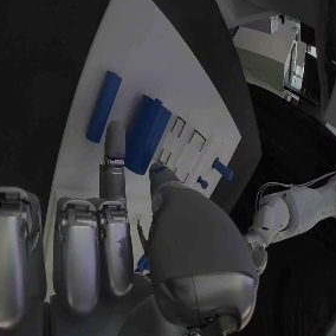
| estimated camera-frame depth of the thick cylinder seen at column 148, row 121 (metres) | 0.14 |
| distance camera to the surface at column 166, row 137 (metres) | 0.20 |
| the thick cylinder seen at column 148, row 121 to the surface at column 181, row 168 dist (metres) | 0.10 |
